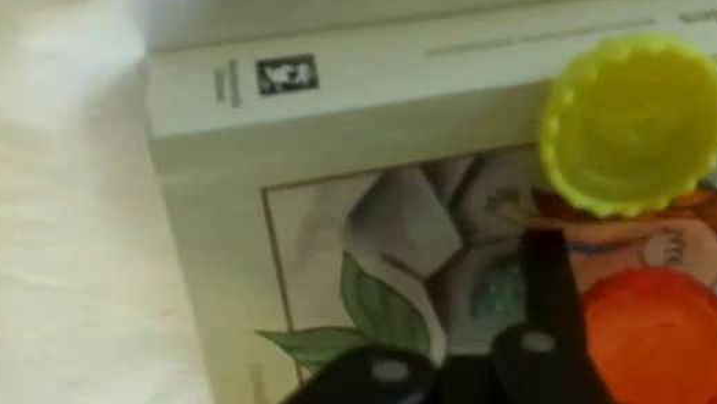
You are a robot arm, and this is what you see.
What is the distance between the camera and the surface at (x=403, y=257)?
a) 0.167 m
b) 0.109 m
a)
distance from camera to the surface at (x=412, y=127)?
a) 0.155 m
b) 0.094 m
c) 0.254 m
a)
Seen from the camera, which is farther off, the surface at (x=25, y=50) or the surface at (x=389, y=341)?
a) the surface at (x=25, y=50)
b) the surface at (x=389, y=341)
b)
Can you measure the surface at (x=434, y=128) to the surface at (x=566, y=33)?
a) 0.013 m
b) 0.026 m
b)
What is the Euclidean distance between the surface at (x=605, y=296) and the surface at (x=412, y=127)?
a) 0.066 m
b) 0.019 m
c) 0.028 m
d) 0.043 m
d)
